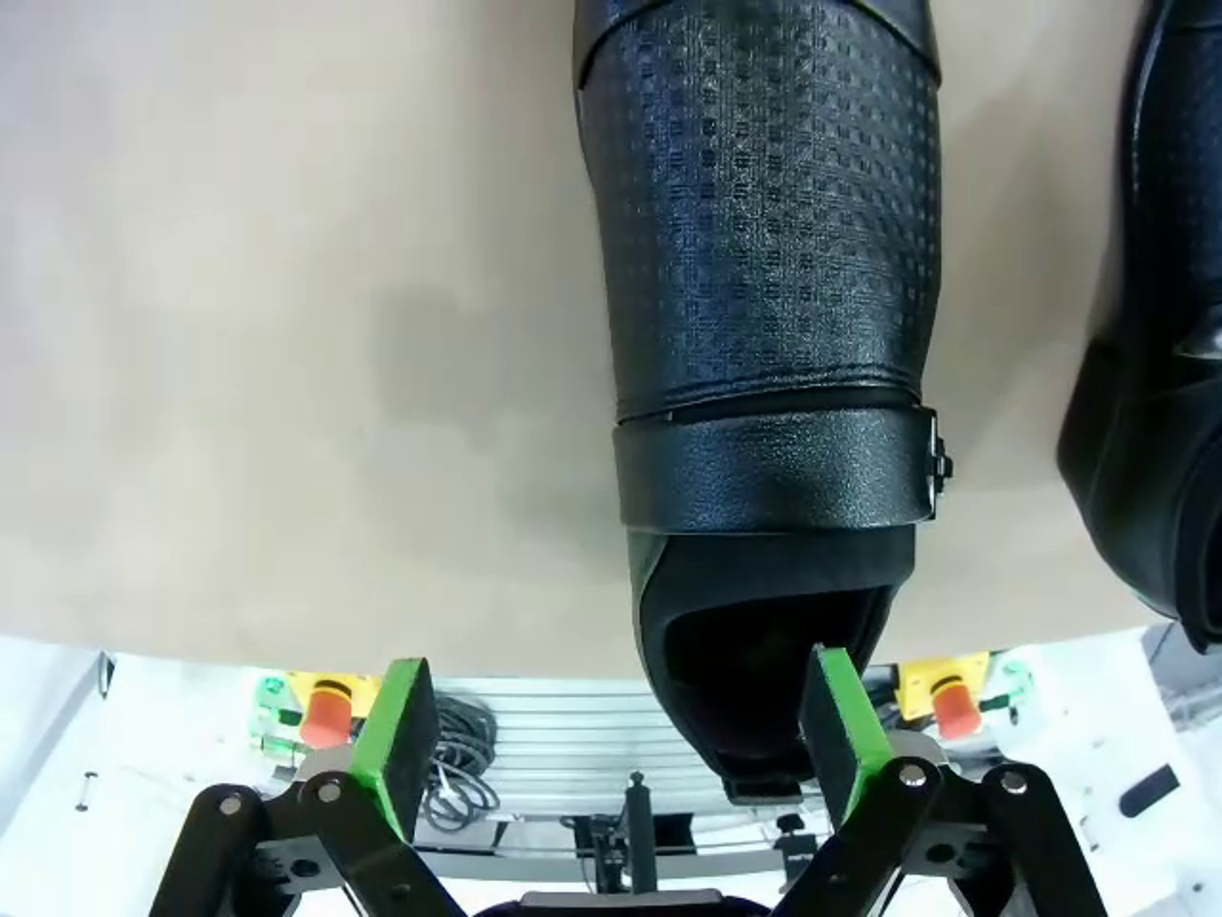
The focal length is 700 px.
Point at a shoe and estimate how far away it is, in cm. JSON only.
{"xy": [760, 132], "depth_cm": 11.4}
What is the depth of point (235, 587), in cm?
27.4
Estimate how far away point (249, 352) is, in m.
0.20
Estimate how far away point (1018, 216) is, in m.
0.18
